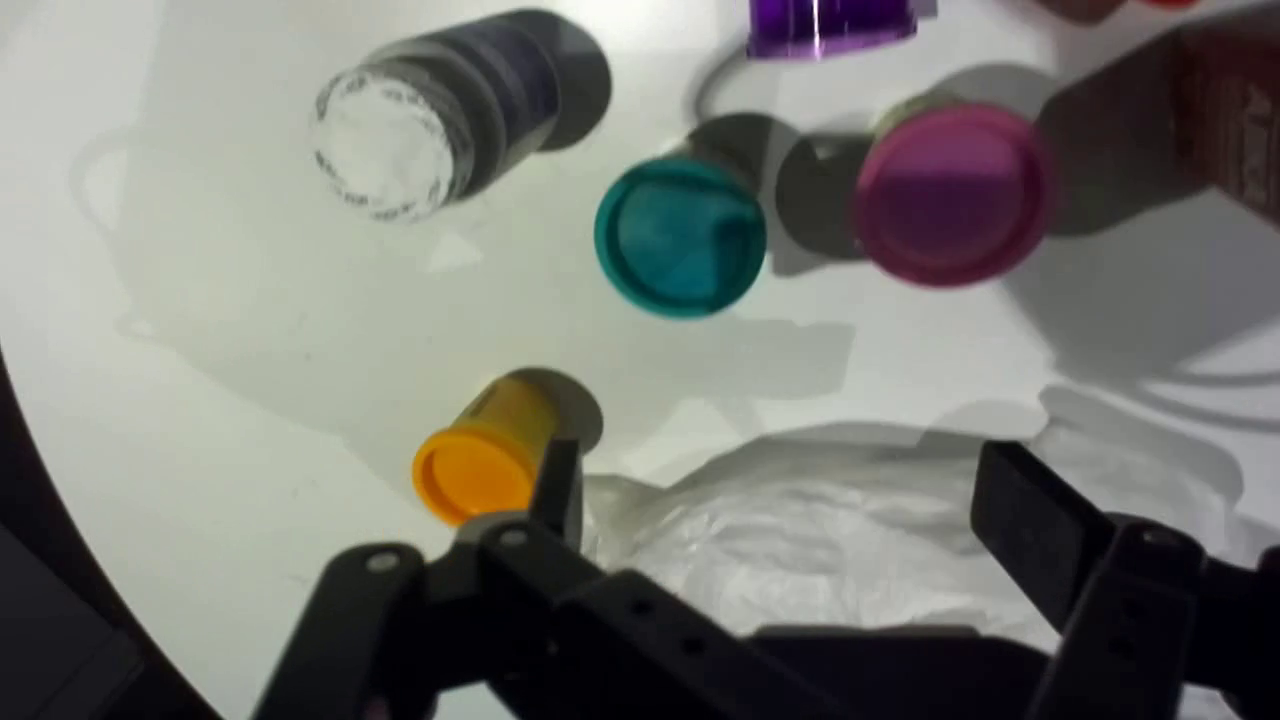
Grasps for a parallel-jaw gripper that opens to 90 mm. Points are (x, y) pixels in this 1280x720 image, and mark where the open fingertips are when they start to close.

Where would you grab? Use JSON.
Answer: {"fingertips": [[822, 229], [1071, 112]]}

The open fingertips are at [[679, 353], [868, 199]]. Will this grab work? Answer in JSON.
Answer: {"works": false, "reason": "slips"}

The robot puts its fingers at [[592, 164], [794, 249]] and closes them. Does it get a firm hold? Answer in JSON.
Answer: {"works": true}

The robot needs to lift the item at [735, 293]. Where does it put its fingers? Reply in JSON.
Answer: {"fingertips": [[587, 167], [793, 259]]}

